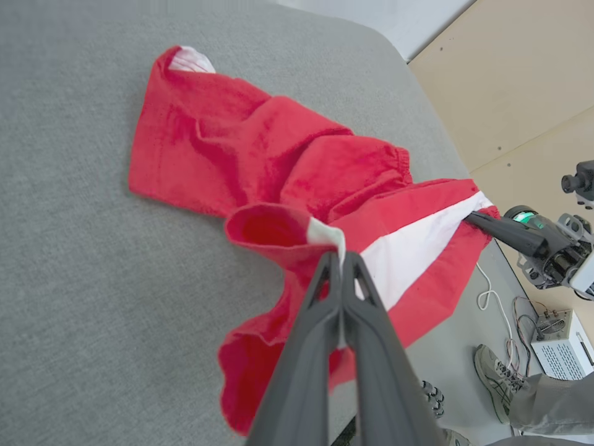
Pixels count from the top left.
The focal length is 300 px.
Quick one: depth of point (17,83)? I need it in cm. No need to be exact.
Depth: 22 cm.
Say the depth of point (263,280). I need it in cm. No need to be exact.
25 cm.
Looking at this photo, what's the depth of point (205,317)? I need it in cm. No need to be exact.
It's 22 cm away.
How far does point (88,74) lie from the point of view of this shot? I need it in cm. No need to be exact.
That's 25 cm.
